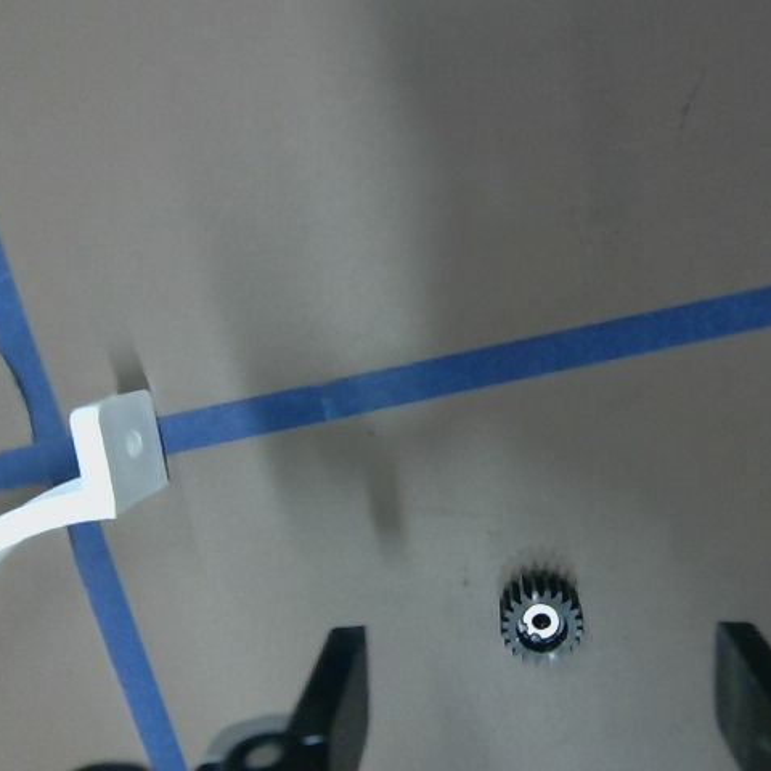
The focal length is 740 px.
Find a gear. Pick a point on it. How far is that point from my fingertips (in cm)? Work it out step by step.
Where the fingertips would meet: pixel (539, 655), depth: about 16.0 cm
Gear: pixel (538, 609), depth: about 19.4 cm
Ahead = object depth - fingertip depth = 19.4 - 16.0 = 3.4 cm
Right of the fingertips: about 0.3 cm
Down from the fingertips: about 0.0 cm
Total distance = sqrt(ahead^2 + right^2 + down^2) = sqrt(3.4^2 + 0.3^2 + 0.0^2) = 3.4 cm
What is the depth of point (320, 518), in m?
0.196
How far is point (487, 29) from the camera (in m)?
0.170
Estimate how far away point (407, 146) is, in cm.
17.5
